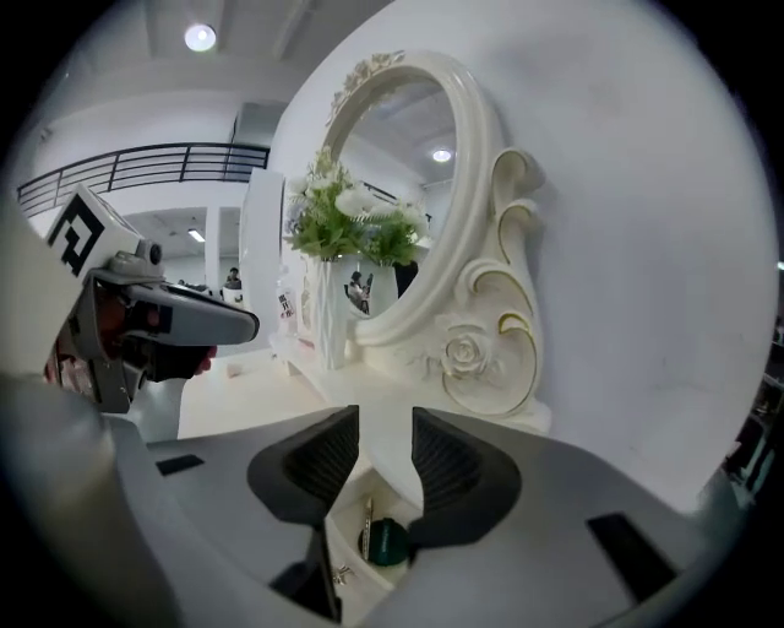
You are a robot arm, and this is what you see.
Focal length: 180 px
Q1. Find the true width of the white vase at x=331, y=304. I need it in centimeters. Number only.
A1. 6.4

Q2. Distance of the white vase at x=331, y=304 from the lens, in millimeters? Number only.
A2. 328

